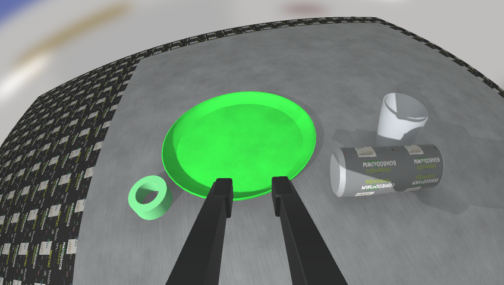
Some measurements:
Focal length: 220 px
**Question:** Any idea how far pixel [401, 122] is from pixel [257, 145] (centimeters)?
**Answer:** 19 cm

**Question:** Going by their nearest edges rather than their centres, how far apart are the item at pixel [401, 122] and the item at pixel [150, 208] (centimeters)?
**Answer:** 27 cm

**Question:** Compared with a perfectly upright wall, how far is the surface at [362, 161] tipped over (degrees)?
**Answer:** 74 deg

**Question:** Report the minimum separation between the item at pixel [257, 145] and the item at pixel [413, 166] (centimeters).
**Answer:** 2 cm

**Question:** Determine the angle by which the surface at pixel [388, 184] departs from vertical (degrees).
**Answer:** 16 deg

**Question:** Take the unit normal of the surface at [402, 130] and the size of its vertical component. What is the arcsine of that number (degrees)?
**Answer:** 3 deg

